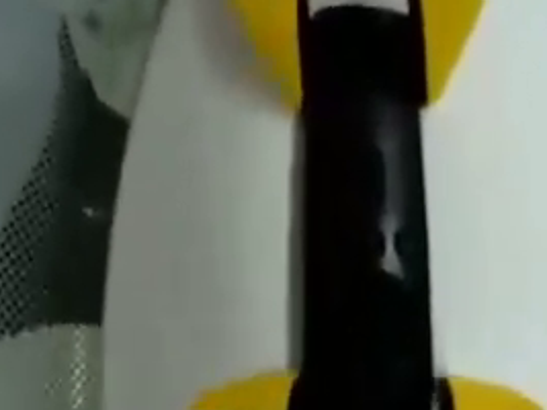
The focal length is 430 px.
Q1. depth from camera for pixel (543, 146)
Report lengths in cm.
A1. 13.2

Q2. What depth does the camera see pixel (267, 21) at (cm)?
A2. 12.3

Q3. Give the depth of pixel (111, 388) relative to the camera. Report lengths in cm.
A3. 14.0

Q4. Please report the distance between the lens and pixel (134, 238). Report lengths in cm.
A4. 15.0

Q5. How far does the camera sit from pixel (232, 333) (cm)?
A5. 13.7

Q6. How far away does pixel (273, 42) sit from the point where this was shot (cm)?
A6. 12.7

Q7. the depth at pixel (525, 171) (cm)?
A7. 13.1

